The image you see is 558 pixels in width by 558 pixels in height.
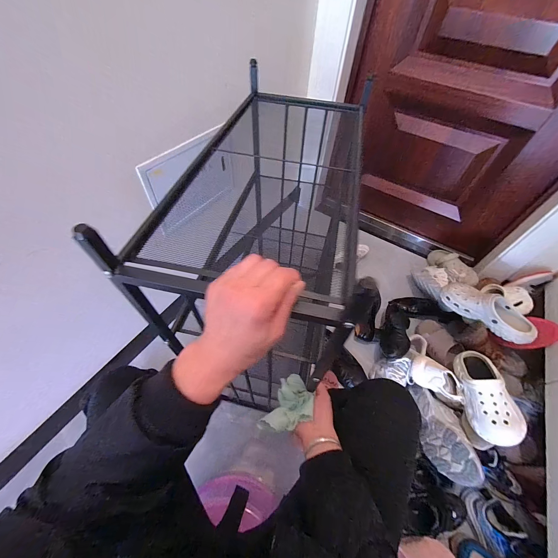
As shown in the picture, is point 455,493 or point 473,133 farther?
point 473,133

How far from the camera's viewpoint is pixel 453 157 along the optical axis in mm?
1033

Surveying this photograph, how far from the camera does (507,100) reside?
82.3cm

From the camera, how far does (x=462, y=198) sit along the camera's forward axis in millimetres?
1088

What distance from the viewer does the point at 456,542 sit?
0.637 m

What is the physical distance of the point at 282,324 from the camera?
0.240 meters

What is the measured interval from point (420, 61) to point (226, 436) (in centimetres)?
138.6

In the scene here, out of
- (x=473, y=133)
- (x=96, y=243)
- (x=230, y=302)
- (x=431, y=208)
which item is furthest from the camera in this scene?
(x=431, y=208)

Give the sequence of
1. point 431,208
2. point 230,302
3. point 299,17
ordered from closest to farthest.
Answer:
point 230,302, point 299,17, point 431,208

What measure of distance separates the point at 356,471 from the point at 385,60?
123.0cm

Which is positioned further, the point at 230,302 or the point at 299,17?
the point at 299,17

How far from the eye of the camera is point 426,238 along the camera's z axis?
1293 mm

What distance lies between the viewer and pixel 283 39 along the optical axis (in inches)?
33.18

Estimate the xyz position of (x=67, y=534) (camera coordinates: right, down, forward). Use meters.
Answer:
(-0.160, 0.194, 0.189)

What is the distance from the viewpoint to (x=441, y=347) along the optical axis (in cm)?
88.3

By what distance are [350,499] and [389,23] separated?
1281 millimetres

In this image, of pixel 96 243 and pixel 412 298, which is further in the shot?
pixel 412 298

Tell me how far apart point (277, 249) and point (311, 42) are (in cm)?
74.2

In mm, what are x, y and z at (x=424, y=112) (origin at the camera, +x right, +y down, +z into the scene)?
(574, -654, 982)

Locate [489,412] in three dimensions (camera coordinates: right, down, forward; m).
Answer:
(0.542, 0.344, 0.642)

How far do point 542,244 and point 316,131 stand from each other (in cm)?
92.9

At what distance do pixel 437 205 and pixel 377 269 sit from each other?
405 mm

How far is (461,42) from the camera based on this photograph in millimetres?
795
